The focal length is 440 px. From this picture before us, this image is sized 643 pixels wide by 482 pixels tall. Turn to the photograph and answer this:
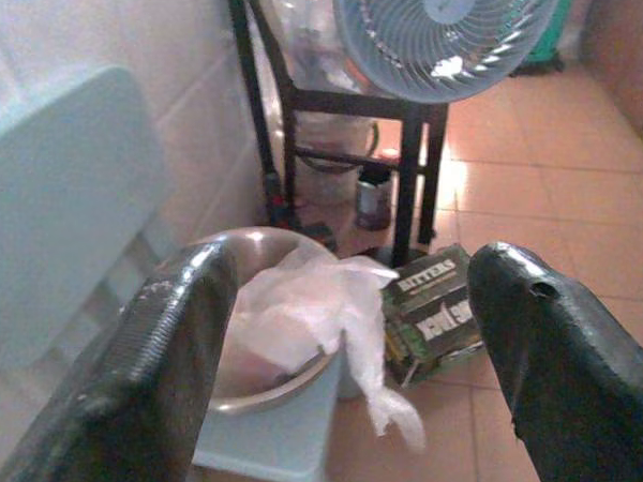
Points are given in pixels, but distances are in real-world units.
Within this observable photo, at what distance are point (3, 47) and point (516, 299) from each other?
0.513 meters

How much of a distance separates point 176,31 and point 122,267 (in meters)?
0.382

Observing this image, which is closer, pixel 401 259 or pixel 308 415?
pixel 308 415

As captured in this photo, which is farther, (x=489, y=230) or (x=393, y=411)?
(x=489, y=230)

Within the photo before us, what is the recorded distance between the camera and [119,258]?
1.784 feet

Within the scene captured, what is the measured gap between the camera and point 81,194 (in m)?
0.476

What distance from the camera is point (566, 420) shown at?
6.6 cm

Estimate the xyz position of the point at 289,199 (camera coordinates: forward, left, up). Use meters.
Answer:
(1.115, 0.079, 0.105)

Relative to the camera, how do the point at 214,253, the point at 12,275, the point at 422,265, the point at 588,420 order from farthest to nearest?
the point at 422,265 > the point at 12,275 > the point at 214,253 > the point at 588,420

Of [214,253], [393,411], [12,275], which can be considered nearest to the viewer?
[214,253]

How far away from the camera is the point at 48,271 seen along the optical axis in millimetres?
444

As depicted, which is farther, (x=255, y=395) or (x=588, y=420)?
(x=255, y=395)

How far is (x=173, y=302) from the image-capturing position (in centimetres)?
7.0

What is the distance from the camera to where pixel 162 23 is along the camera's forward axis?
648 millimetres

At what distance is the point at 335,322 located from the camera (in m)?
0.462

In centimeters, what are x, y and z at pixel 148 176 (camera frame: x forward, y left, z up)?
(58.1, 22.8, 8.6)

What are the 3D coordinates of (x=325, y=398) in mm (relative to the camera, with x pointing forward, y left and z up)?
(544, -5, -196)

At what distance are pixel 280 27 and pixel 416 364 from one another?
0.670 m

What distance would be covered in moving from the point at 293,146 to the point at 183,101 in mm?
347

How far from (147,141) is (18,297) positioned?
249mm

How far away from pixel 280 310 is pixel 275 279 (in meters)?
0.097

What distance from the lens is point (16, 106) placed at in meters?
0.430

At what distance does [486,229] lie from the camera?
1121 millimetres
